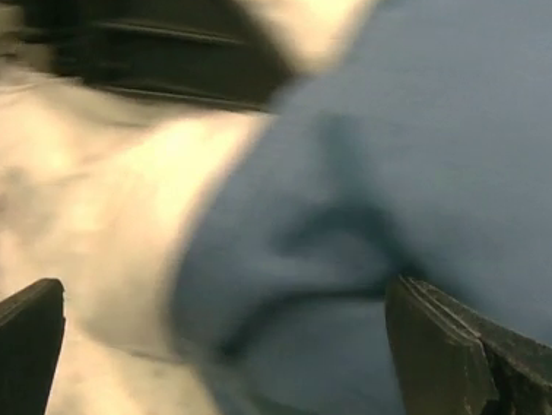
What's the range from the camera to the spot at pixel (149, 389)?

The camera is 14.3 in from the spot at pixel (149, 389).

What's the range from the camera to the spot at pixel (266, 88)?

The camera is 8.0 in from the spot at pixel (266, 88).

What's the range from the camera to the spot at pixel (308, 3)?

The camera is 7.7 in from the spot at pixel (308, 3).

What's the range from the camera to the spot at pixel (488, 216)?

The camera is 5.3 in from the spot at pixel (488, 216).

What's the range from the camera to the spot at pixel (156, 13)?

The camera is 7.8 in from the spot at pixel (156, 13).

